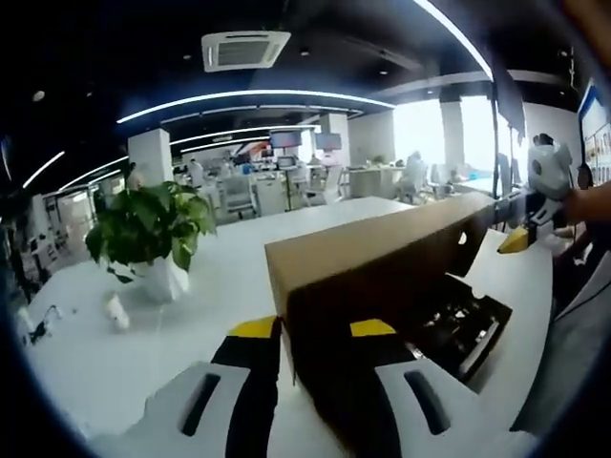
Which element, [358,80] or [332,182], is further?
[358,80]

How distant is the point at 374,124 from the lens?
553.1 cm

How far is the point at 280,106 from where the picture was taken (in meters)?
4.705

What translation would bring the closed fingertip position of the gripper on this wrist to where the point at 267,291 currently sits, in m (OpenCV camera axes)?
(-0.104, 0.101, 0.328)

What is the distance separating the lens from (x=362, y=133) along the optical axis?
6.027 metres

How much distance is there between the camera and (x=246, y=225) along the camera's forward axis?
0.948 metres

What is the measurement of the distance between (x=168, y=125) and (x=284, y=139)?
373.1cm

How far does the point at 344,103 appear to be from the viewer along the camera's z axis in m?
5.018

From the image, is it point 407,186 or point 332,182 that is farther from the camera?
point 407,186

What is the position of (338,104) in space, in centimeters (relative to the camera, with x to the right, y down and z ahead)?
(74.5, -359.5, 508.2)

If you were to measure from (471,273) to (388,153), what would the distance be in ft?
18.927

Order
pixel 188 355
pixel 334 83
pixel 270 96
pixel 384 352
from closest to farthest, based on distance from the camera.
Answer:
pixel 384 352, pixel 188 355, pixel 334 83, pixel 270 96

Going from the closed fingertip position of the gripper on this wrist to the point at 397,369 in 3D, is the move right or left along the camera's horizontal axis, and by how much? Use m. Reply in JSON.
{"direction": "right", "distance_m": 0.032}

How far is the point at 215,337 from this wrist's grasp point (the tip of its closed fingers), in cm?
30.5

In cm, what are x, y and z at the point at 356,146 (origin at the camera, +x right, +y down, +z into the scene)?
(150.2, -278.8, 644.4)

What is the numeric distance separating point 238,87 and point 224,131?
2.849m

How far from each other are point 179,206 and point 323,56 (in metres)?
3.585

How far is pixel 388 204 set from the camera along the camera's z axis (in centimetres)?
110.5

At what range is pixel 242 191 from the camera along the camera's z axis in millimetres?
2934

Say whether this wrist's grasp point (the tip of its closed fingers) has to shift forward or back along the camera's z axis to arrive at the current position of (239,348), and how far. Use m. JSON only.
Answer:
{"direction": "back", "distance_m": 0.053}

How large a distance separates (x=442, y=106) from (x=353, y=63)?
2657mm

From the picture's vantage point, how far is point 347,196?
4.589m

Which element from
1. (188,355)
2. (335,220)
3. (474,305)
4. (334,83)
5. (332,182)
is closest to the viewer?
(474,305)

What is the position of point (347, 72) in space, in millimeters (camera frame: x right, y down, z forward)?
(704, -3124, 3124)

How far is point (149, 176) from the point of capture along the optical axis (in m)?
3.699

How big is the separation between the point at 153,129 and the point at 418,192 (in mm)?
6777
